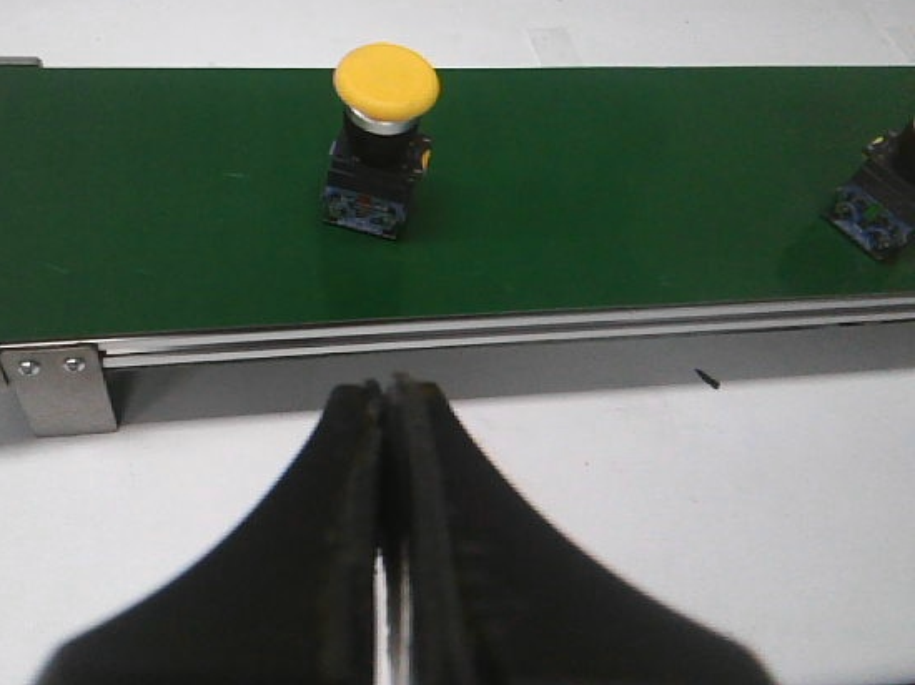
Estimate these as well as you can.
(1) Estimate the yellow button @ (385, 80)'s real width, not how big it looks in the image.
[1] 0.8 inches
[2] 1.4 inches
Solution: 2
(2) Which is closest to the camera between the yellow button @ (385, 80) and the green conveyor belt @ (34, 203)?
[1] the yellow button
[2] the green conveyor belt
Solution: 1
